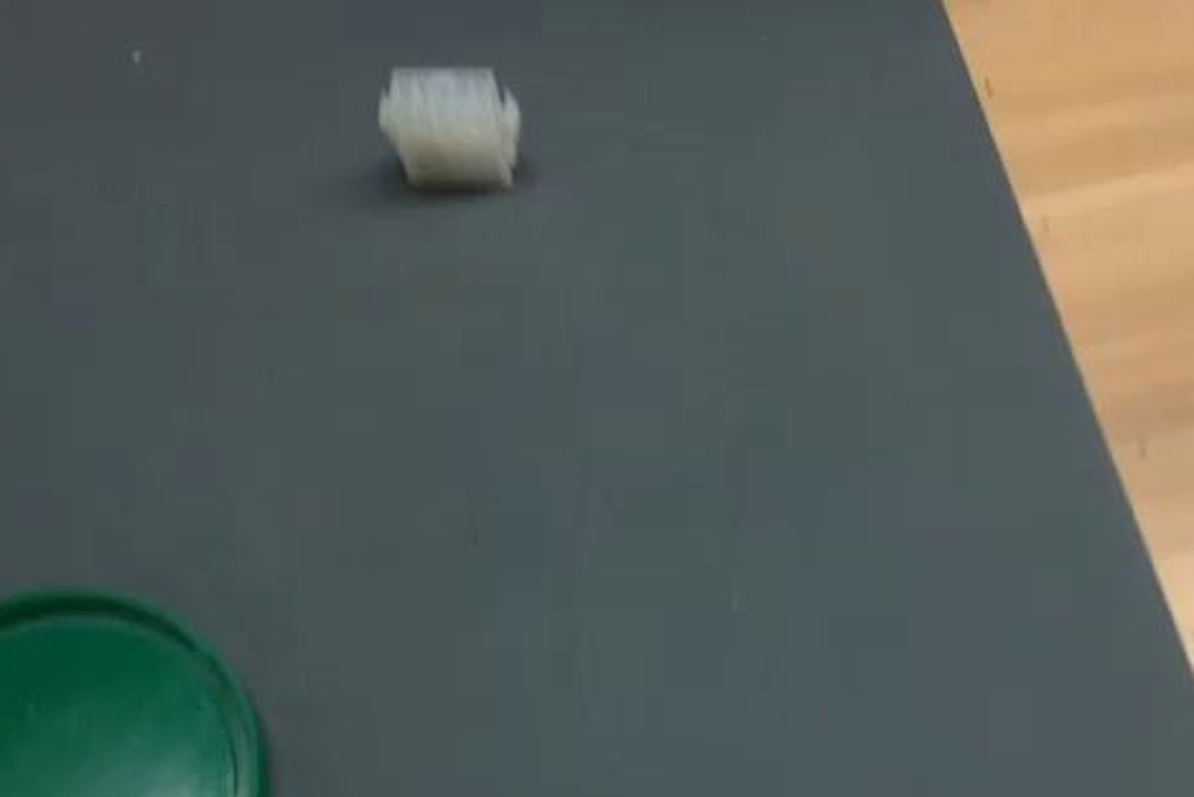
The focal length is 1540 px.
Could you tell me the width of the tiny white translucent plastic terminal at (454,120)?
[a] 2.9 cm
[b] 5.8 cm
a
